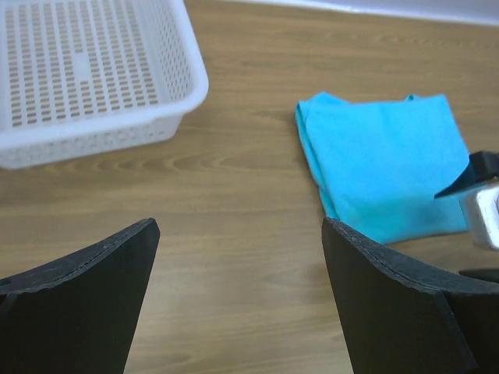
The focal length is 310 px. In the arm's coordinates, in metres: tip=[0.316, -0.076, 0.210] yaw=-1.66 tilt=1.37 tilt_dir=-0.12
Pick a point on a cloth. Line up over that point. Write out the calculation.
Cloth: at (382, 157)
Going straight down, the gripper lands at: (218, 290)
Error right in the image ≈ 0.207 m
Error up in the image ≈ 0.167 m
Image right, in the arm's axes = (cos(yaw), sin(yaw)) = (cos(-1.66), sin(-1.66)) = (-0.089, -0.996)
Image up, in the arm's axes = (-sin(yaw), cos(yaw)) = (0.996, -0.089)
Move = error right × image right + error up × image up = 0.207 × (-0.089, -0.996) + 0.167 × (0.996, -0.089) = (0.148, -0.221) m
New position = tip + move = (0.316, -0.076) + (0.148, -0.221) = (0.464, -0.297) m
Distance to move = √(0.148² + (-0.221)²) = 0.266 m
Already lined up (within 0.02 m)? 0.266 ≥ 0.02, so no
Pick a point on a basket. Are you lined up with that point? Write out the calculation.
Basket: at (103, 75)
Going straight down, the gripper lands at: (218, 290)
Error right in the image ≈ -0.163 m
Error up in the image ≈ 0.264 m
Image right, in the arm's axes = (cos(yaw), sin(yaw)) = (cos(-1.66), sin(-1.66)) = (-0.089, -0.996)
Image up, in the arm's axes = (-sin(yaw), cos(yaw)) = (0.996, -0.089)
Move = error right × image right + error up × image up = -0.163 × (-0.089, -0.996) + 0.264 × (0.996, -0.089) = (0.277, 0.139) m
New position = tip + move = (0.316, -0.076) + (0.277, 0.139) = (0.593, 0.063) m
Distance to move = √(0.277² + 0.139²) = 0.310 m
Lined up (within 0.02 m)? 0.310 ≥ 0.02, so no
